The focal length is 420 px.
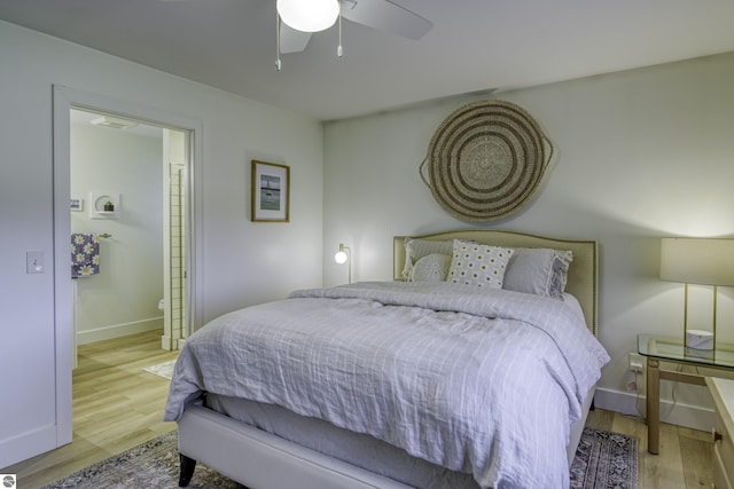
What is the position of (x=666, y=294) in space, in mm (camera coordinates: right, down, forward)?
(1972, 332, 2736)

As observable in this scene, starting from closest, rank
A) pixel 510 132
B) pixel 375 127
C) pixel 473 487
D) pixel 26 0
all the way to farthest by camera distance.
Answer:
1. pixel 473 487
2. pixel 26 0
3. pixel 510 132
4. pixel 375 127

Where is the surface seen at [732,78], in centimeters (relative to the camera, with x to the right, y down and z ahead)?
(222, -101, 253)

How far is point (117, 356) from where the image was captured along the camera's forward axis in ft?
13.5

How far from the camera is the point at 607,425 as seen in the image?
8.83 feet

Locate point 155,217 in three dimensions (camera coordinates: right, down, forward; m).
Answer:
(-2.62, -0.34, 5.16)

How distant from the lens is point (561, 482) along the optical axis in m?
1.31

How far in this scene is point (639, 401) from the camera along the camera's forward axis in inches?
111

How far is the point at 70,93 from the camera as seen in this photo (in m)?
2.47

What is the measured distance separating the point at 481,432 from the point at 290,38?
1829mm

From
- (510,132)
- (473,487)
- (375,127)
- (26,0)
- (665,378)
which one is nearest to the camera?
(473,487)

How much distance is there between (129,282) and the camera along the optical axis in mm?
4926

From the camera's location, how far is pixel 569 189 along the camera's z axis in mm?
3076

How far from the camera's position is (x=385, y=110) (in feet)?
12.9

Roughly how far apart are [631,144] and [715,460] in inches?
76.6

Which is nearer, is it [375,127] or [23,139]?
[23,139]

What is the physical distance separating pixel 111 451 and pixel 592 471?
2.61 metres

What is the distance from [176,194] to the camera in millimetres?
4301

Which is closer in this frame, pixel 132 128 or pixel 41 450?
pixel 41 450

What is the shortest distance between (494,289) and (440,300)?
1.94ft

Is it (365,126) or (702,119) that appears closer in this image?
(702,119)

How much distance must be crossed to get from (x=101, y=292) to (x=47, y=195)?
2.70m

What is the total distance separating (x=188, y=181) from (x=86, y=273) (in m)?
2.29
